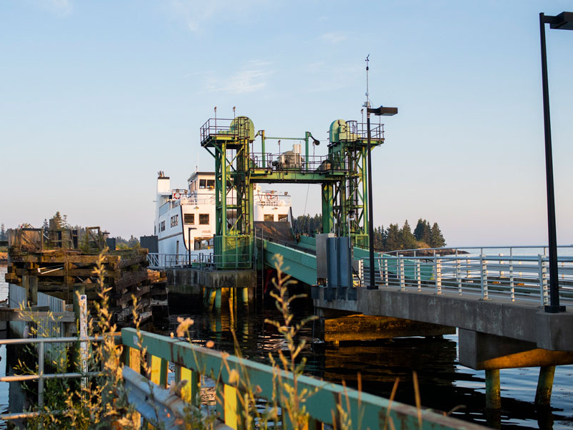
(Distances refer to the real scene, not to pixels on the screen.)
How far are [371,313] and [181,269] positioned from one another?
69.7 ft

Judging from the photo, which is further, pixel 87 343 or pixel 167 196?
pixel 167 196

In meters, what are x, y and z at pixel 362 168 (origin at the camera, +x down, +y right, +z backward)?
(-2.85, 4.65, -36.57)

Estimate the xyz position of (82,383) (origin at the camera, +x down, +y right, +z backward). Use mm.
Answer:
(1799, -2180, -6179)

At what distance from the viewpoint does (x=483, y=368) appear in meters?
13.2

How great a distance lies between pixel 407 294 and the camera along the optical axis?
54.8 feet

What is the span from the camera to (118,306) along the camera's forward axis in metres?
20.0

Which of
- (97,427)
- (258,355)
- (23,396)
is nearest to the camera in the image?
(97,427)

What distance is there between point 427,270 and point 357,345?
18.8ft

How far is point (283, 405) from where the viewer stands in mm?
2928

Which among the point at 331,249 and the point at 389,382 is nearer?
the point at 389,382

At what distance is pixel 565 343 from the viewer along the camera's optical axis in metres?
11.0

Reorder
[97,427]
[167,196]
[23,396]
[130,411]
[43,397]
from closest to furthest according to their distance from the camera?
1. [130,411]
2. [97,427]
3. [43,397]
4. [23,396]
5. [167,196]

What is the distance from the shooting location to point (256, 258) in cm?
3436

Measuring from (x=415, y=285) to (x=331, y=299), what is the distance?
118 inches

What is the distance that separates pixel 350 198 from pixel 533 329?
25.2 metres

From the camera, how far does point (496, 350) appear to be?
13.3 metres

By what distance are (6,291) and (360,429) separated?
223 feet

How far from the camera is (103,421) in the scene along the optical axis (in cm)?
523

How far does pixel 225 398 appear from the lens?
12.0ft

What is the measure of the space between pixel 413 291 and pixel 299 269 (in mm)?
10022

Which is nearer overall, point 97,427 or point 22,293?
point 97,427

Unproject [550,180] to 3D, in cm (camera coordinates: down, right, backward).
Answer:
(-68, 512, -1169)
